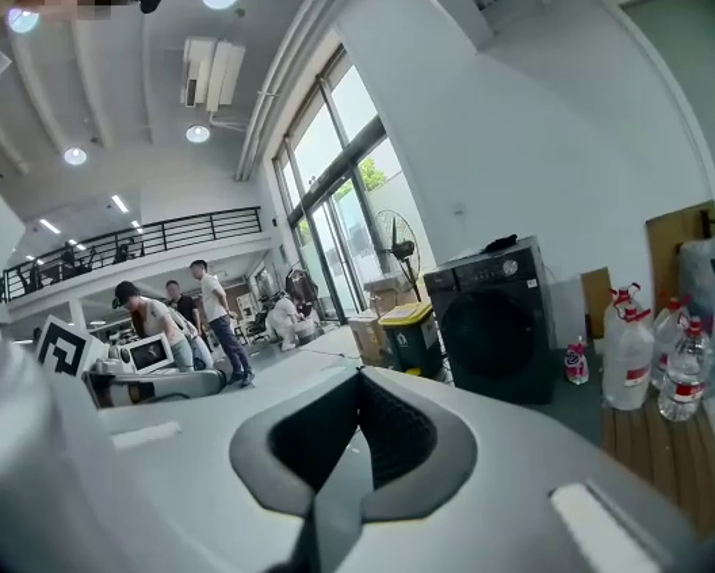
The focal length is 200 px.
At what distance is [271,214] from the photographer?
16.075 feet

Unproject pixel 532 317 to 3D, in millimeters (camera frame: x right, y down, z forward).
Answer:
(789, 156, 754)

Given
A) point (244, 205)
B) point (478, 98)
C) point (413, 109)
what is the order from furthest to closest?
point (244, 205) → point (413, 109) → point (478, 98)

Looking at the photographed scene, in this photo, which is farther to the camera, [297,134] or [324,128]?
[297,134]

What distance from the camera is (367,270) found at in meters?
3.237

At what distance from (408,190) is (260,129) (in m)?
3.982

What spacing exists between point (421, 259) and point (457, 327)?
1.476 m

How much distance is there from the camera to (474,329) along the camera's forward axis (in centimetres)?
98.0

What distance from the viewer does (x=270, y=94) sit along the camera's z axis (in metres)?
2.784

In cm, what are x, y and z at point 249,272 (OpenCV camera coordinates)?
(-358.4, -41.0, 636.3)

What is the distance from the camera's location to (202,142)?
4.167 metres

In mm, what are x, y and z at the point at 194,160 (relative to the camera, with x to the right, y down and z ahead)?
(-4518, -3346, 4122)

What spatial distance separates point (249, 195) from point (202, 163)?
1668 mm

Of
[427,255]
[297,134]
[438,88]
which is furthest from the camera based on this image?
[297,134]

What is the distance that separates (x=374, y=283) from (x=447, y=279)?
4.486ft

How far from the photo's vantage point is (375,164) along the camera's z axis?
8.184 ft

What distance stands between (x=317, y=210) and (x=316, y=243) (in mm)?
653

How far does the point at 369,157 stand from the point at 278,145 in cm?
326.3

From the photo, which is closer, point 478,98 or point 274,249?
point 478,98

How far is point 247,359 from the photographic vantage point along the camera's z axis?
105.96 inches

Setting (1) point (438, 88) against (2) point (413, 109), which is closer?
(1) point (438, 88)

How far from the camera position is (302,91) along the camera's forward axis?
283.8 centimetres

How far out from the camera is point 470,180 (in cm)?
142.4
